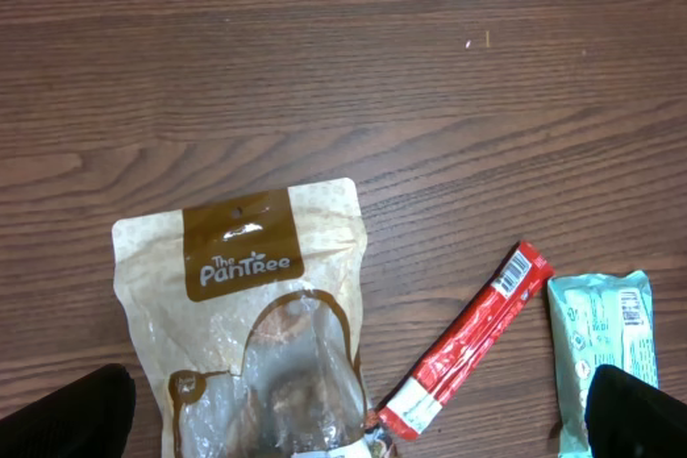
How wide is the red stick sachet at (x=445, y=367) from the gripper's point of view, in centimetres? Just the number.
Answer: 2.9
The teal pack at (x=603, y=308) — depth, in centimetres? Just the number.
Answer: 29.6
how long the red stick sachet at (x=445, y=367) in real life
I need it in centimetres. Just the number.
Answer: 15.8
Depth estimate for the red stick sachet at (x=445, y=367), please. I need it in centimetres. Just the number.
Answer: 28.6
